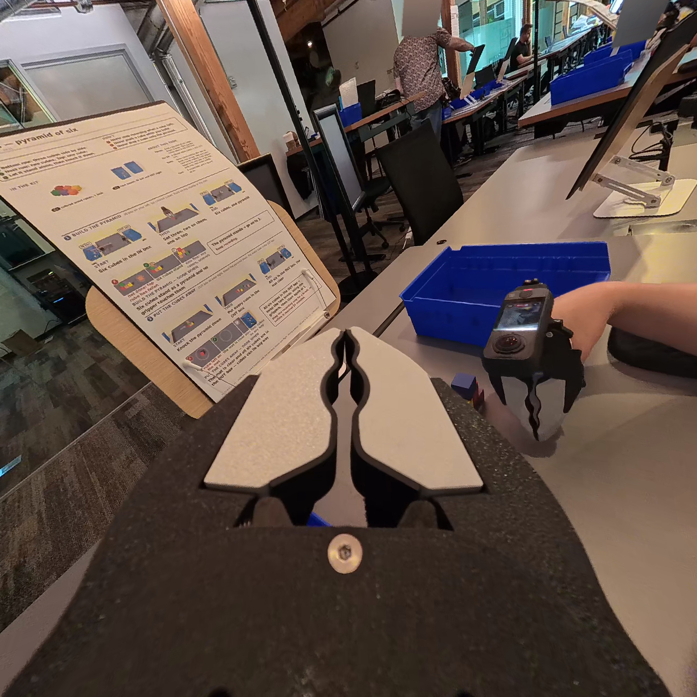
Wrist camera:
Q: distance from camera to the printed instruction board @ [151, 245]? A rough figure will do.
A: 40 cm
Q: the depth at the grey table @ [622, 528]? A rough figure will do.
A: 29 cm
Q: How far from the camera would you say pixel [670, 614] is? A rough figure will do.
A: 24 cm
